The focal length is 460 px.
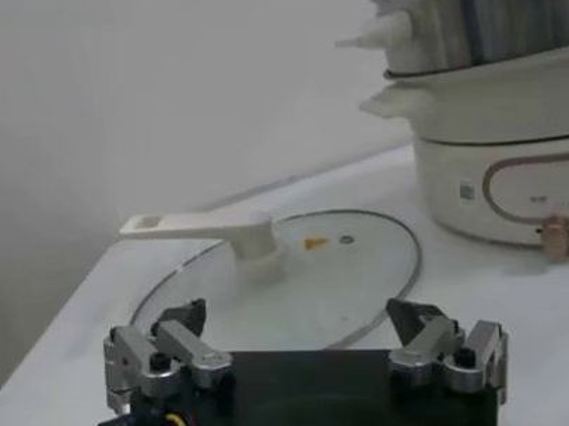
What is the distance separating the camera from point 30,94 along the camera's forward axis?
2.304 ft

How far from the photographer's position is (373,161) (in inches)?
28.39

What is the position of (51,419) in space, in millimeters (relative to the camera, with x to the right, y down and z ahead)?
(-185, 164, 360)

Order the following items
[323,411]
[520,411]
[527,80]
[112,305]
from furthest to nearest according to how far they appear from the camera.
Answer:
[112,305], [527,80], [520,411], [323,411]

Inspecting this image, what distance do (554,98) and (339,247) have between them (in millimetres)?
216

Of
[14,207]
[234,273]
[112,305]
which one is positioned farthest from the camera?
[14,207]

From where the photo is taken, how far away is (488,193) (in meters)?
0.35

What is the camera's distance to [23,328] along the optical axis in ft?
2.76

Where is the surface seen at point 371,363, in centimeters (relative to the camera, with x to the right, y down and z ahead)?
(3.1, 5.3, 16.6)

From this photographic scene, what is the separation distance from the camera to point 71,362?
43.7 centimetres

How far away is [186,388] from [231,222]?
28.1cm

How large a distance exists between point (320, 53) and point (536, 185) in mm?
457

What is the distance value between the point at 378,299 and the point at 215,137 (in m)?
0.46

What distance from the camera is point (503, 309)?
1.008 ft

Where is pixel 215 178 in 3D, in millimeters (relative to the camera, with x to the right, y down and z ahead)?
(-114, -58, 762)

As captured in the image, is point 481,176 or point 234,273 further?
point 234,273

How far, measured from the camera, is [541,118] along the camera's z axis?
306mm

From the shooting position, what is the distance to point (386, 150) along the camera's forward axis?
749 millimetres

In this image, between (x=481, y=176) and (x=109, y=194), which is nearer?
(x=481, y=176)

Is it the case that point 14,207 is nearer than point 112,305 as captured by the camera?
No

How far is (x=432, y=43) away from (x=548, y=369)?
23.0cm

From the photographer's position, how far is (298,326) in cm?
36.5

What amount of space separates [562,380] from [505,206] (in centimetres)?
13.9
